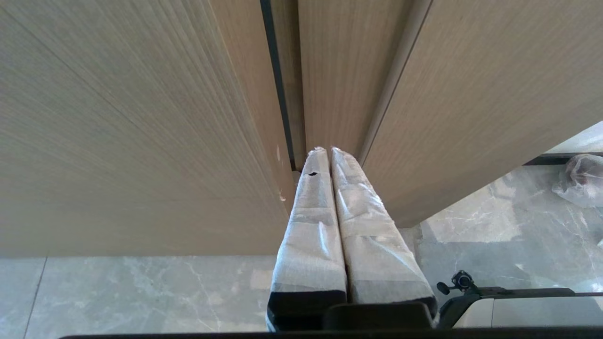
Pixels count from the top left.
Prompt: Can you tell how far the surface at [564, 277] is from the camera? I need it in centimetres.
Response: Roughly 65.1 centimetres.

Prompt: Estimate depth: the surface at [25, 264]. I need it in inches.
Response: Roughly 27.4 inches.

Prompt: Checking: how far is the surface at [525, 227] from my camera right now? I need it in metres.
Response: Roughly 0.690 metres.

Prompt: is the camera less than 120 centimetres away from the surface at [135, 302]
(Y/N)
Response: Y.

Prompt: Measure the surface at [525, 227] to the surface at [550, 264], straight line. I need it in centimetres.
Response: Roughly 8.6 centimetres.

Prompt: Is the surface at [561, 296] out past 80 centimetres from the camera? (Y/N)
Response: N.

